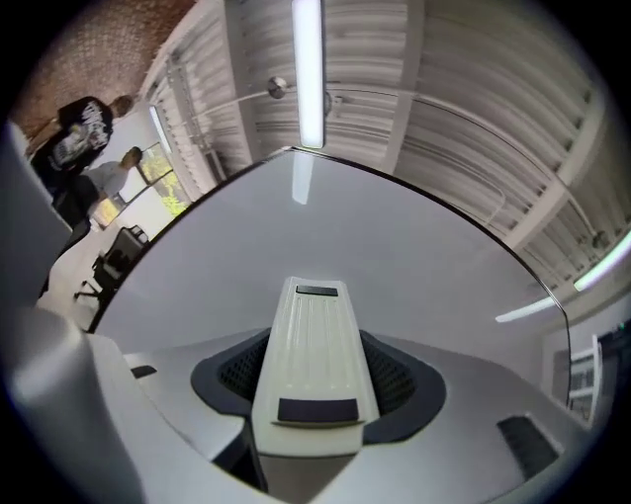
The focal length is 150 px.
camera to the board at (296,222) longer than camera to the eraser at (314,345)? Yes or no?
Yes.
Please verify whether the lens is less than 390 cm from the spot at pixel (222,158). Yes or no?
Yes.
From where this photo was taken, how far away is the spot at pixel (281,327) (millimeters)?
~84 mm.
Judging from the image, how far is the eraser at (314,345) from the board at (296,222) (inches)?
~4.5 in.
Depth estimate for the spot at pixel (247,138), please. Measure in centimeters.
~153.4 cm.
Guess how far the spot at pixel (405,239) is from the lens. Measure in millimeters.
~148 mm.
